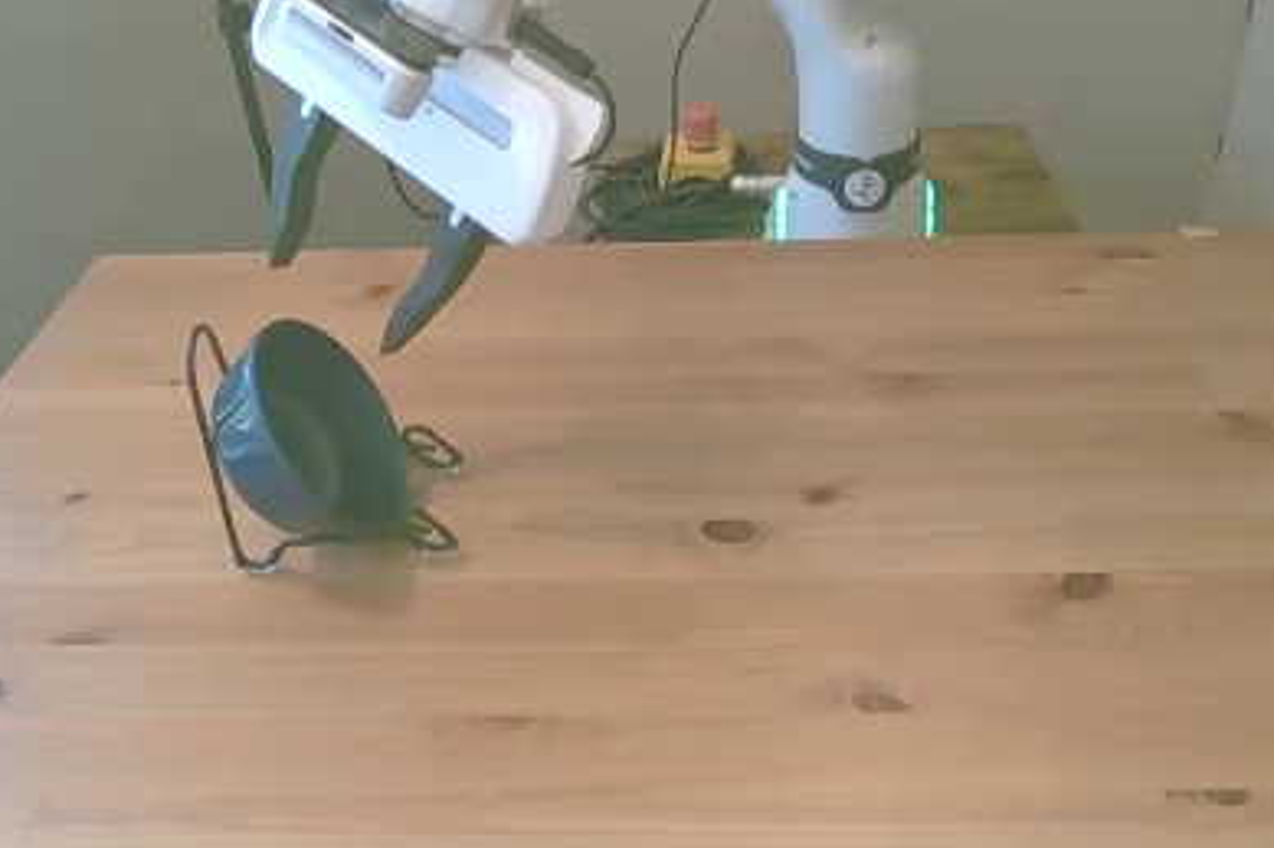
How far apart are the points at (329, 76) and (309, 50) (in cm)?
1.8
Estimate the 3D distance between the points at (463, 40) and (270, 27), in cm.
12.1
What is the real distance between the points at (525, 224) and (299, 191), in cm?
15.2
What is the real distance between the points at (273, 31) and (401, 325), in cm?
16.4
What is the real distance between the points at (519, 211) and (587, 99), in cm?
6.1
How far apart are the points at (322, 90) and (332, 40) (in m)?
0.03
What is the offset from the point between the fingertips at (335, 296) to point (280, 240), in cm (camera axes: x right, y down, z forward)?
-3.0, -3.0, 0.1
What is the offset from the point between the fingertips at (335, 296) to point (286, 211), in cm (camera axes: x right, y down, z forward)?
-2.4, -4.5, -0.8
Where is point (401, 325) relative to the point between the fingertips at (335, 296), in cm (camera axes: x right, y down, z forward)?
4.1, 1.6, -2.8
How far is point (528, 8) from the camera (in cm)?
60.2
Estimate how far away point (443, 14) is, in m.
0.58
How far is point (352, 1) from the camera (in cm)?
63.1
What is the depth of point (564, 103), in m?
0.59
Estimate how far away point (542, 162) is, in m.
0.59
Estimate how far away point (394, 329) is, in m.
0.66
